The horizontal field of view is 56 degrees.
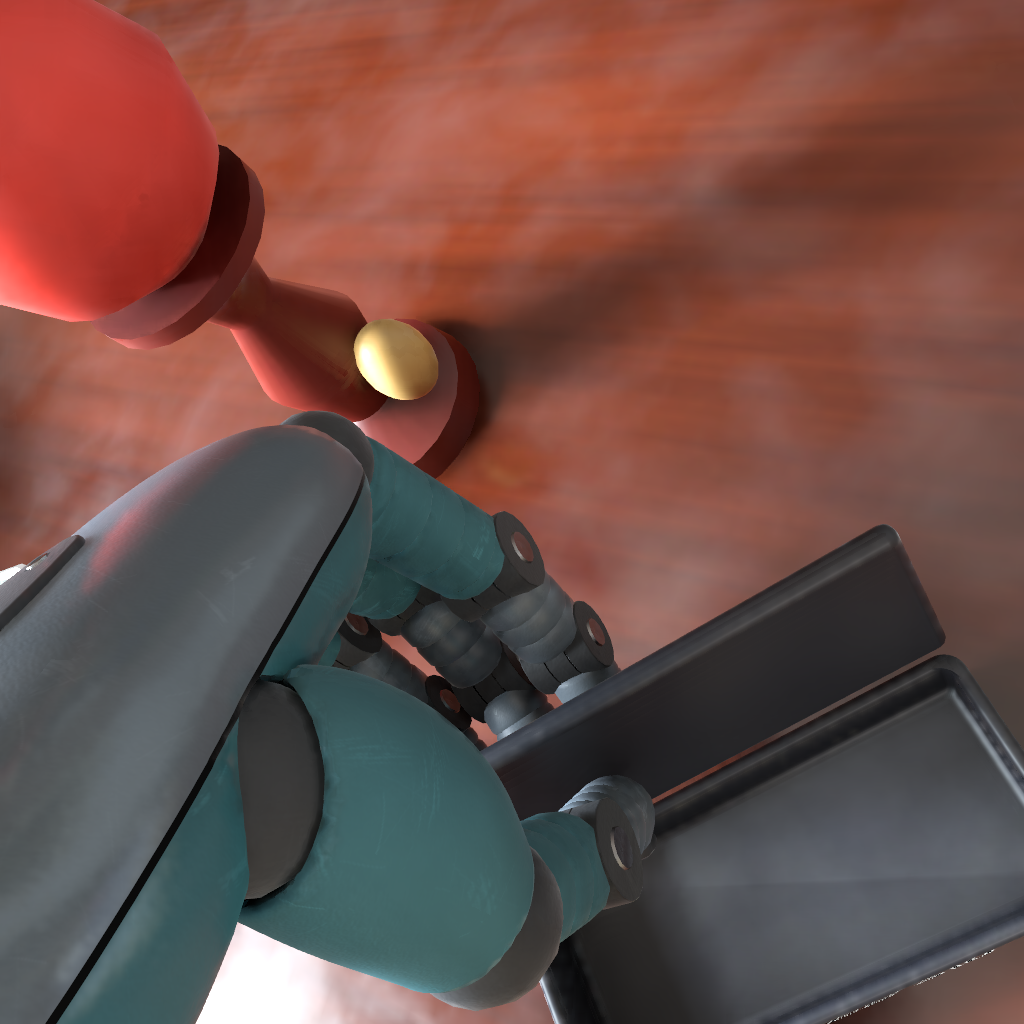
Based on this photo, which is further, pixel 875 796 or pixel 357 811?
pixel 875 796

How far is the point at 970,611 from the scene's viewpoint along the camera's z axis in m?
0.212

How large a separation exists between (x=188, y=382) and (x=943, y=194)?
25.8 centimetres

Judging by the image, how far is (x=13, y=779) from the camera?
7.6 centimetres

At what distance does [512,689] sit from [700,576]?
0.225 feet

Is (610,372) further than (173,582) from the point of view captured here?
Yes

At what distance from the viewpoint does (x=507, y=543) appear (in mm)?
173

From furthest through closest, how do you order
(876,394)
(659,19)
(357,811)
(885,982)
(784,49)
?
(659,19)
(784,49)
(876,394)
(885,982)
(357,811)

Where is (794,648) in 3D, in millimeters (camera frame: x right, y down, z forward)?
(51, 24, 172)

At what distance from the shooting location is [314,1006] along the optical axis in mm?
253

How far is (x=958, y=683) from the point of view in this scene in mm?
190

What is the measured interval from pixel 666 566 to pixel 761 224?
101 millimetres

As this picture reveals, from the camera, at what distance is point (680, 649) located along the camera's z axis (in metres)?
0.165

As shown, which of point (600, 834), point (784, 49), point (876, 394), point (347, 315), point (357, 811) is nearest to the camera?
point (357, 811)

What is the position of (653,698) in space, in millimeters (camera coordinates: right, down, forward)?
(25, 33, 171)

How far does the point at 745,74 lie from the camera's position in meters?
0.287

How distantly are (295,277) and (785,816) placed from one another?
0.810 feet

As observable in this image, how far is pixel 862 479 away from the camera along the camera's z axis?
0.232 meters

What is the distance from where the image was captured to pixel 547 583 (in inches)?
7.10

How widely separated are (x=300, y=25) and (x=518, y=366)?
0.688 feet

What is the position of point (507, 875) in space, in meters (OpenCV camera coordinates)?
(-0.001, 0.043, 0.114)

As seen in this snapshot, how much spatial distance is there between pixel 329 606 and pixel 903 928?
150 millimetres

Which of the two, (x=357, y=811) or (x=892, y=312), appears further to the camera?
(x=892, y=312)
